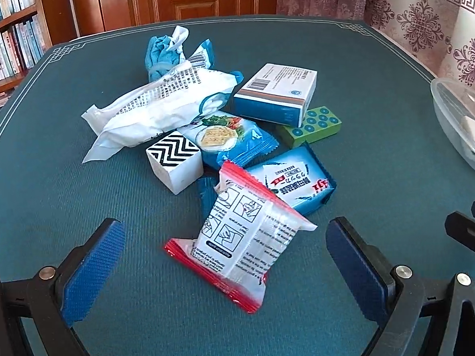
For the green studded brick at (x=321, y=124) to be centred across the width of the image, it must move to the left.
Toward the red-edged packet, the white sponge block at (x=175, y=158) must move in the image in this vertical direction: down.
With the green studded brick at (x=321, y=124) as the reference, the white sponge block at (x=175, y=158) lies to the left in the picture.
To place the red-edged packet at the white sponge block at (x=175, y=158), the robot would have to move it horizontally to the left in the image.
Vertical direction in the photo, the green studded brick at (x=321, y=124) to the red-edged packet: down.
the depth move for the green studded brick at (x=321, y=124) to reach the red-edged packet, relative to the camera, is closer
